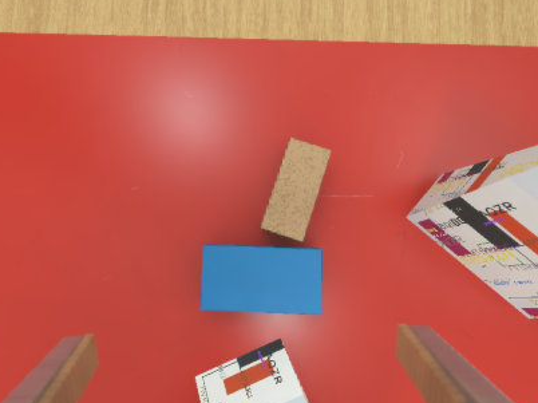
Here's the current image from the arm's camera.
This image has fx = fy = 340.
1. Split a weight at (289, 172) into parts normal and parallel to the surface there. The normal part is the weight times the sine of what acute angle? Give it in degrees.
89°
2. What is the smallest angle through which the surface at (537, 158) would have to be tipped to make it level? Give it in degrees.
89°
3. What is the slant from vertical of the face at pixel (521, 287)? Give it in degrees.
15°
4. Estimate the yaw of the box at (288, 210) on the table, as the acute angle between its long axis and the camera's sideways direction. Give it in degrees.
72°
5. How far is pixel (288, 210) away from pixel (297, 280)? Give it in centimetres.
4.7 cm
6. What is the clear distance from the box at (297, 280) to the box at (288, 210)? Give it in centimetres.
0.4 cm
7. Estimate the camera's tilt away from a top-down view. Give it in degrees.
6°
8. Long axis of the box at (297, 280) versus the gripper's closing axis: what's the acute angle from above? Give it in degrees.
4°
